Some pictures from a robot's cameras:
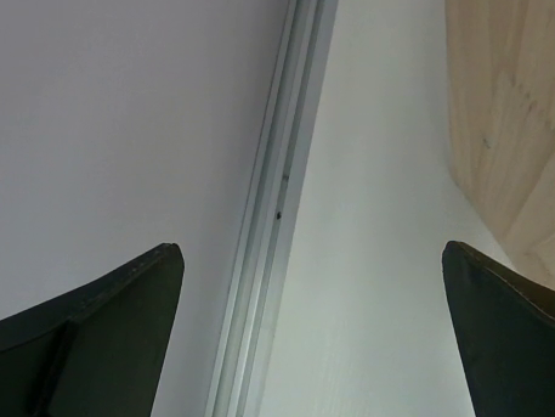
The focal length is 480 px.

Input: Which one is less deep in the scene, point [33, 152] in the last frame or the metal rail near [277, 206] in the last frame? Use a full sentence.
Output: Point [33, 152] in the last frame and the metal rail near [277, 206] in the last frame differ in depth, and the closer of them is point [33, 152] in the last frame.
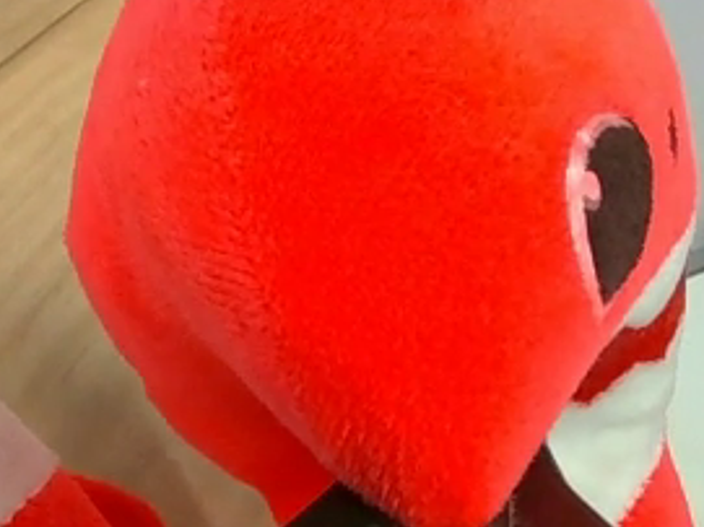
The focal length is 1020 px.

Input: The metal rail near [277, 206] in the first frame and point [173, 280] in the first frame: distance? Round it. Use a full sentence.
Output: The segment joining the metal rail near [277, 206] in the first frame and point [173, 280] in the first frame has a length of 0.39 m.
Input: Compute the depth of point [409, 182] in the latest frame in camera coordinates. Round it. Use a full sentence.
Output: In camera coordinates, point [409, 182] in the latest frame has a depth of 0.11 m.
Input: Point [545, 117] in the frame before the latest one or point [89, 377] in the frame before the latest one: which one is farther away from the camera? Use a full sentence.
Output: Between point [545, 117] in the frame before the latest one and point [89, 377] in the frame before the latest one, the greater distance from the camera belongs to point [545, 117] in the frame before the latest one.
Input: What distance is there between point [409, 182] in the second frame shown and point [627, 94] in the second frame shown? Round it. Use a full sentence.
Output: The distance of point [409, 182] in the second frame shown from point [627, 94] in the second frame shown is about 0.03 m.
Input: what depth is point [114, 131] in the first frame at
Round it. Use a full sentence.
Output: From the look of it, point [114, 131] in the first frame is 0.36 m from the camera.
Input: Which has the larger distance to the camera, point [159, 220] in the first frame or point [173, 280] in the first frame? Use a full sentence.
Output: Between point [159, 220] in the first frame and point [173, 280] in the first frame, the object deeper in the scene is point [159, 220] in the first frame.
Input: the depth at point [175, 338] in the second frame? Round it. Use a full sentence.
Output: From where the picture was taken, point [175, 338] in the second frame is about 0.12 m away.
